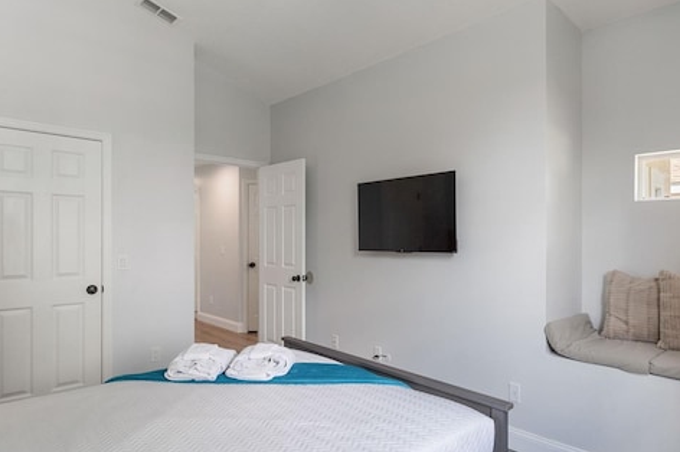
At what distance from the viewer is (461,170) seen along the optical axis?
3.01m

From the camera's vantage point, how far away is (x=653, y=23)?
2.62m

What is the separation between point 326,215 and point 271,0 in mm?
1860

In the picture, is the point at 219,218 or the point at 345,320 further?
the point at 219,218

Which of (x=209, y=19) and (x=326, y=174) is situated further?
(x=326, y=174)

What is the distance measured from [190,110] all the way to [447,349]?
9.21 ft

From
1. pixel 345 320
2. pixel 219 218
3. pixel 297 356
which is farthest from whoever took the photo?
pixel 219 218

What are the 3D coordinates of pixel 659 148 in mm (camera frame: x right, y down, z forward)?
(2011, -485, 2576)

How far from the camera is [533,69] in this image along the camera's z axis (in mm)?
2630

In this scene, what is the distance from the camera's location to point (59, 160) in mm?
3148

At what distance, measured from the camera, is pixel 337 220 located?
13.3 feet

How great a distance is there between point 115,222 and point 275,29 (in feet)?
6.25

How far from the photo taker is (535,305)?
2575mm

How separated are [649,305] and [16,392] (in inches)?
158

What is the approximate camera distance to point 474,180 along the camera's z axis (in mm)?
2925

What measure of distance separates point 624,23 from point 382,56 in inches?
68.8

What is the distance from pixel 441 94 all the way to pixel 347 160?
1102 mm

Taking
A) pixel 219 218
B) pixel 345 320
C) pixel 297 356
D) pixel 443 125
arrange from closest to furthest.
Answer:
1. pixel 297 356
2. pixel 443 125
3. pixel 345 320
4. pixel 219 218

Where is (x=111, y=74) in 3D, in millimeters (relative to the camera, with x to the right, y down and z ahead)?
(-1664, -1117, 3366)

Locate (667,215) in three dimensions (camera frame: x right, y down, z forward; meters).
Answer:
(2.04, -0.07, 2.53)

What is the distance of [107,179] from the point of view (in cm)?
331

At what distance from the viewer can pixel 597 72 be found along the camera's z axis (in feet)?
9.45

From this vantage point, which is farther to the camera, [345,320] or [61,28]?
[345,320]
